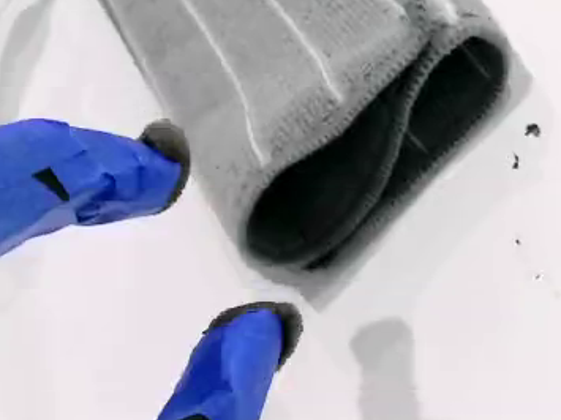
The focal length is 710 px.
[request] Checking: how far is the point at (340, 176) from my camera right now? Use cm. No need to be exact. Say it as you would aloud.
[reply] Nineteen centimetres.
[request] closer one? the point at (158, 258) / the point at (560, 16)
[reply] The point at (560, 16).
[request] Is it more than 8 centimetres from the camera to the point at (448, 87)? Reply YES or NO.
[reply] YES.
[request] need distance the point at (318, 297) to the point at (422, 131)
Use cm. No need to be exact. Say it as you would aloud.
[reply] Six centimetres.
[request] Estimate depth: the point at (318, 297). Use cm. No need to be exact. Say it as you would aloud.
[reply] Twenty-two centimetres.
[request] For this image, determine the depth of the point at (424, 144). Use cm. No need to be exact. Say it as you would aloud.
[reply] Nineteen centimetres.
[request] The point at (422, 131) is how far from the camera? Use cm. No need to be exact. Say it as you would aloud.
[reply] Nineteen centimetres.
